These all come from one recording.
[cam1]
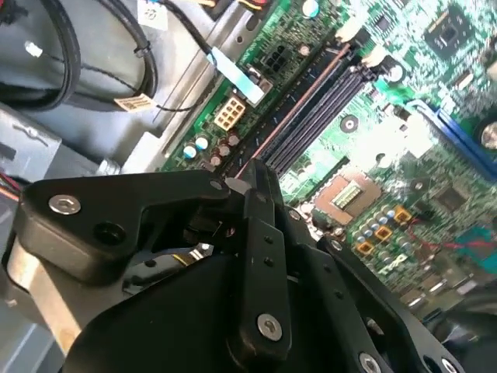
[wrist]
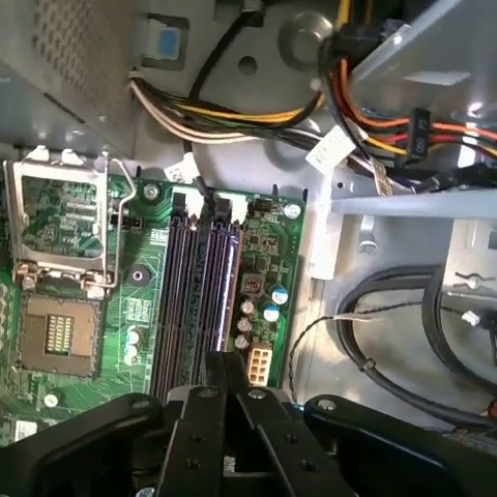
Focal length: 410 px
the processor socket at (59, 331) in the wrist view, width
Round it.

About 4 cm, judging by the image.

